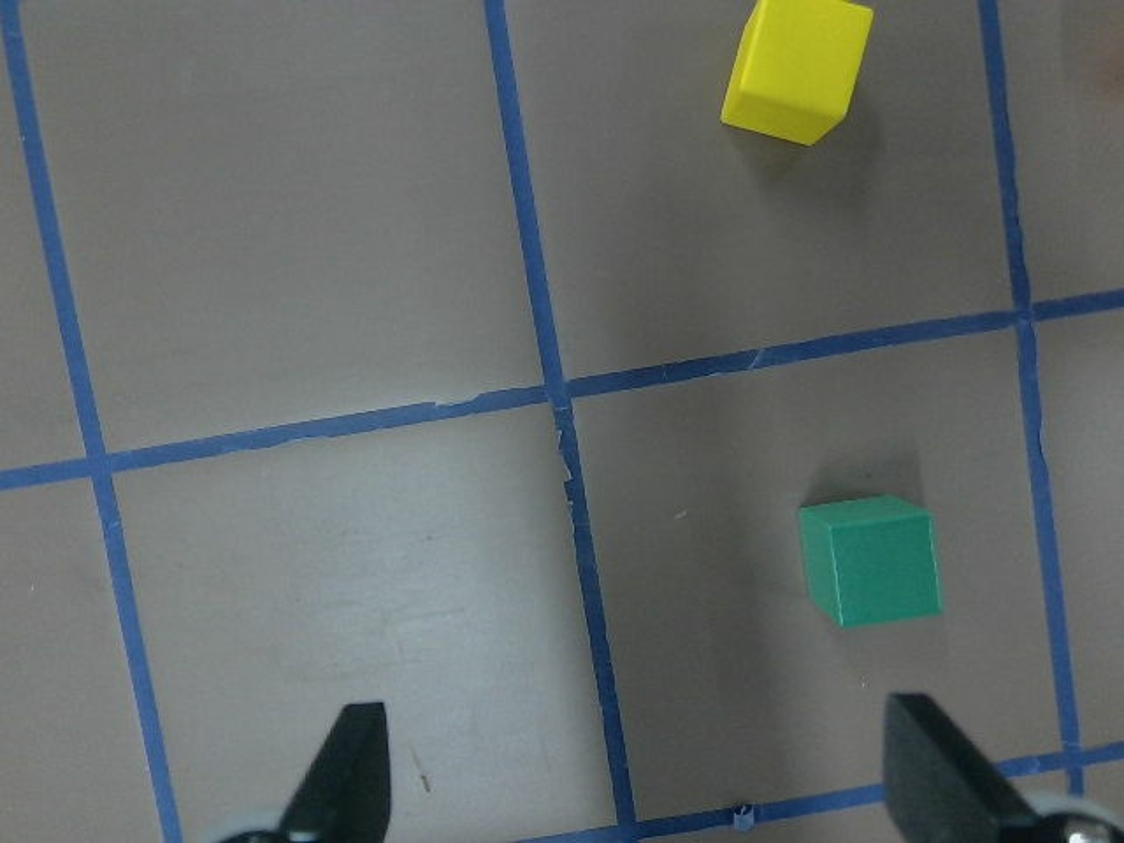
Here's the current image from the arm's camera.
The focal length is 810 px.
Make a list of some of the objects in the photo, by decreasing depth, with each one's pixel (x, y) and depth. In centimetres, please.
- green cube: [875, 559], 36.9 cm
- yellow cube: [798, 62], 35.6 cm

